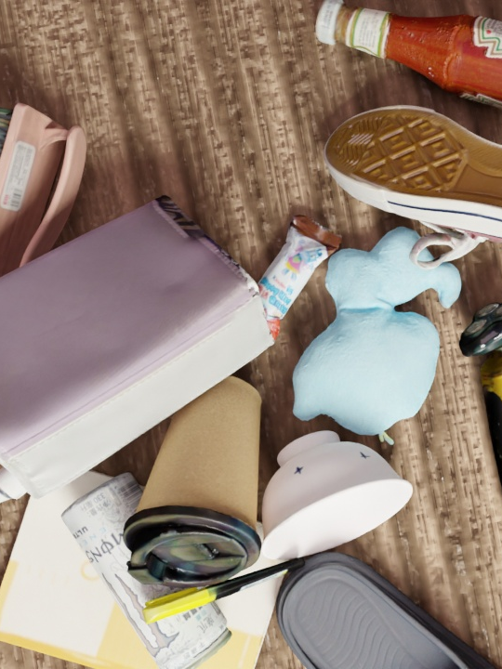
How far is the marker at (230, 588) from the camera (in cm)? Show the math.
Edge pixels: (143, 614), (303, 560)
Actual size across the view ≈ 12.2 cm
Size in pixels = √((303 - 143)² + (614 - 560)²) = 169 px
Focal length ≈ 850 px
Distance = focal length × actual size / size in pixels = 850 × 12.2 / 169 = 61.4 cm
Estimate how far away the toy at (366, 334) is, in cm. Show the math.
Edge pixels: (409, 228), (346, 428)
Actual size across the view ≈ 16.2 cm
Size in pixels = √((409 - 346)² + (428 - 228)²) = 210 px
Distance = focal length × actual size / size in pixels = 850 × 16.2 / 210 = 65.6 cm
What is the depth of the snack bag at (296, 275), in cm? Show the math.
Edge pixels: (338, 235), (271, 335)
Actual size across the view ≈ 9.4 cm
Size in pixels = √((338 - 271)² + (335 - 235)²) = 120 px
Distance = focal length × actual size / size in pixels = 850 × 9.4 / 120 = 66.6 cm
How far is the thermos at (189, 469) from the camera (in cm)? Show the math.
Edge pixels: (214, 385), (214, 584)
Actual size across the view ≈ 14.1 cm
Size in pixels = 584 - 385 = 199 px
Distance = focal length × actual size / size in pixels = 850 × 14.1 / 199 = 60.2 cm
